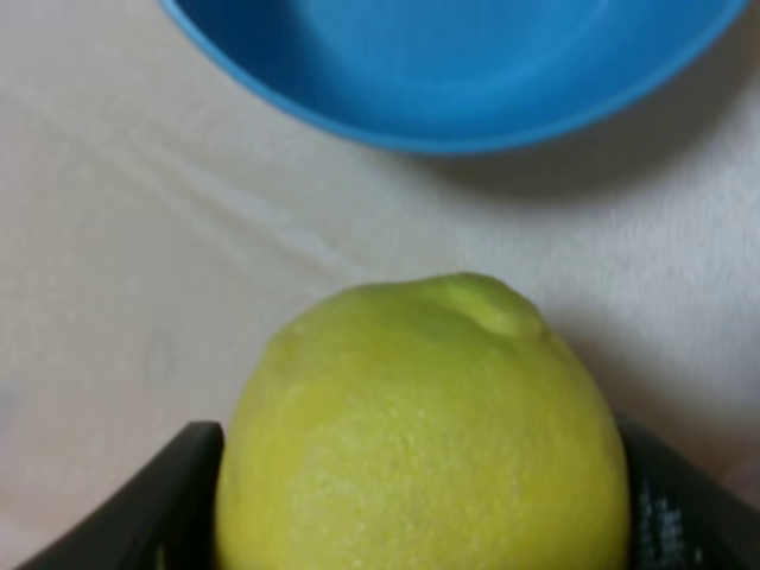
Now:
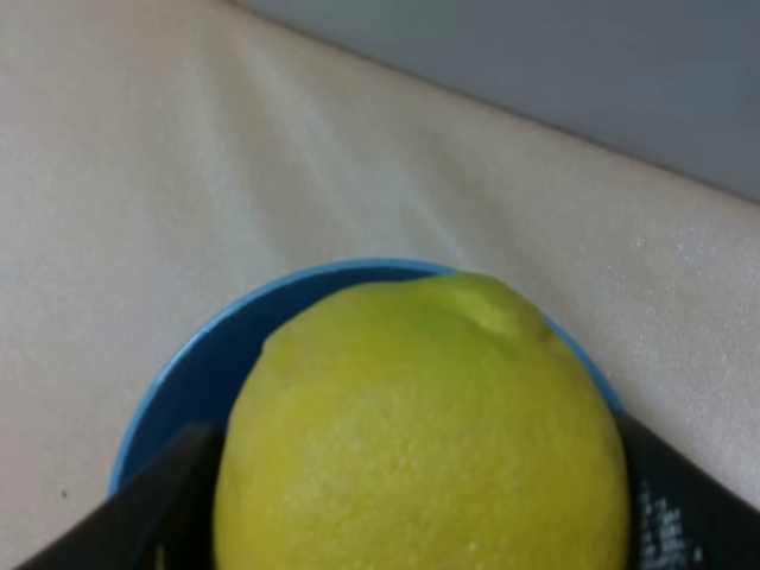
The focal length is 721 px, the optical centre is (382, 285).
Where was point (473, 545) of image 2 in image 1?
moved
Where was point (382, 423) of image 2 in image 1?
moved
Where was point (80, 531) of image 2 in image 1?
on the gripper
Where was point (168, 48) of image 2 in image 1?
out of view
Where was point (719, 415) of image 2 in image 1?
out of view
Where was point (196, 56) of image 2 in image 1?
out of view
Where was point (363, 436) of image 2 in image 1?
moved
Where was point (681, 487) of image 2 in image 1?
on the gripper
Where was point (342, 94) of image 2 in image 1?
out of view
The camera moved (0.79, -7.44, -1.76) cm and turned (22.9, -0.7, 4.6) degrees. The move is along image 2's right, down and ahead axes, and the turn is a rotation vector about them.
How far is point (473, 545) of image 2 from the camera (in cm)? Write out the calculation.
In image 1: it moved, so can't triangulate
Estimated depth ≈ 8.3 cm
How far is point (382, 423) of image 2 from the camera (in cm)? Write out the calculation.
In image 1: it moved, so can't triangulate
Estimated depth ≈ 8.6 cm
